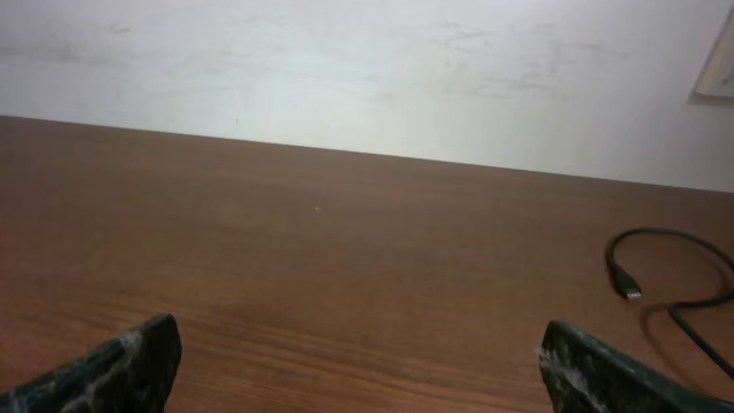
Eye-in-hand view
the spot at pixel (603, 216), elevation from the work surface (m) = 0.000
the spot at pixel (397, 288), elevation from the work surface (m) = 0.000
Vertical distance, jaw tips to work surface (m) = 0.167
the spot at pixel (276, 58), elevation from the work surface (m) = 0.144
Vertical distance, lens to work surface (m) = 0.245
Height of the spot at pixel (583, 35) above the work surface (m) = 0.202
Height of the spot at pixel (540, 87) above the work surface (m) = 0.131
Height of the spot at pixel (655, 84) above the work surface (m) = 0.147
